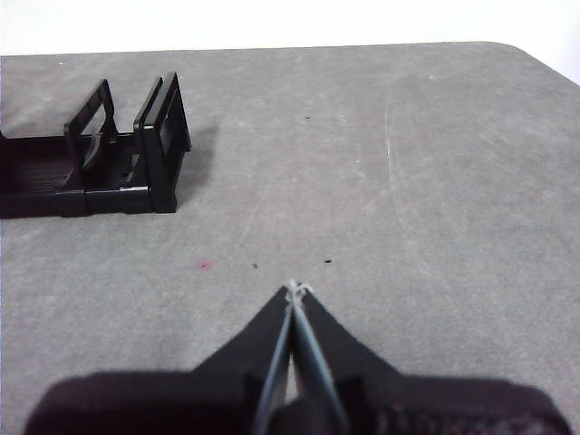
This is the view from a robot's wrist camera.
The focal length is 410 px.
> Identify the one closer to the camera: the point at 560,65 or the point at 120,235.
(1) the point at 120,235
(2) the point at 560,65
1
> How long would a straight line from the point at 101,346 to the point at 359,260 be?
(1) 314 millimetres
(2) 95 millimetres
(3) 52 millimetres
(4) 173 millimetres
4
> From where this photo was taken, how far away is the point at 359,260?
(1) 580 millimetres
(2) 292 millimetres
2
